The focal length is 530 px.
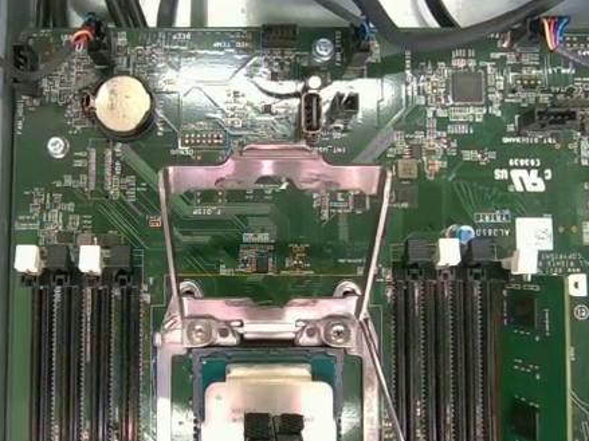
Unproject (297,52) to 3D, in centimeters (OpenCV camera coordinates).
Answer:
(0.1, -6.0, 19.4)

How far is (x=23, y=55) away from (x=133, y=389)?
0.120 m

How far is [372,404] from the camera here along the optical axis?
0.183m

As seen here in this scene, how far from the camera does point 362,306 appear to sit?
17.2 centimetres

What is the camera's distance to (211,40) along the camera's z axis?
191mm

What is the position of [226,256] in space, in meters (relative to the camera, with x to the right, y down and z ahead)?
(-0.024, 0.013, 0.184)

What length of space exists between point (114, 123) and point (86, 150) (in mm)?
15

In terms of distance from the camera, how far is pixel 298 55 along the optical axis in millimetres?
194

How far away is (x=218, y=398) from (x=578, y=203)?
14.4 centimetres

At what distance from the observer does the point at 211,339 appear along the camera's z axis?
17.6 cm

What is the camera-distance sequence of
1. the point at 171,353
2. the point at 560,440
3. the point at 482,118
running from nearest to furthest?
1. the point at 560,440
2. the point at 171,353
3. the point at 482,118

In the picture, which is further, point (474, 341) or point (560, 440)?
point (474, 341)

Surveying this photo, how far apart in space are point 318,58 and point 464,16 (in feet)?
0.210

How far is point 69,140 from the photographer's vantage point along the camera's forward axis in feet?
0.599

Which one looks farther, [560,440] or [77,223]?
[77,223]

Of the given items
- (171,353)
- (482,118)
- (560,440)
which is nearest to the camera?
(560,440)

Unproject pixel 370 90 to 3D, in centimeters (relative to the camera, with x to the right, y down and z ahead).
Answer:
(2.7, -4.7, 19.5)

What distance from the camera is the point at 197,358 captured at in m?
0.177

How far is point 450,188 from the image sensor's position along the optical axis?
0.637 ft

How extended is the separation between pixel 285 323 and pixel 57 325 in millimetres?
78

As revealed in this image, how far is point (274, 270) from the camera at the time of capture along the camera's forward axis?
0.609 ft

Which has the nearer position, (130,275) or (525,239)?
(130,275)

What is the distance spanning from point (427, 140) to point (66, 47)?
0.416 ft
